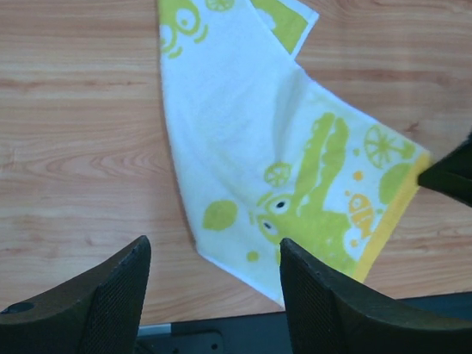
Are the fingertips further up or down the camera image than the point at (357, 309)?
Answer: Up
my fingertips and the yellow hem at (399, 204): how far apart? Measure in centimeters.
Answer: About 32.6 cm
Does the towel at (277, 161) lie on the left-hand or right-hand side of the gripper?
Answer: Right
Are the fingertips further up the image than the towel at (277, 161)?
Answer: No
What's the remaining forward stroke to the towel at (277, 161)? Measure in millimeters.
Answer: About 188 mm
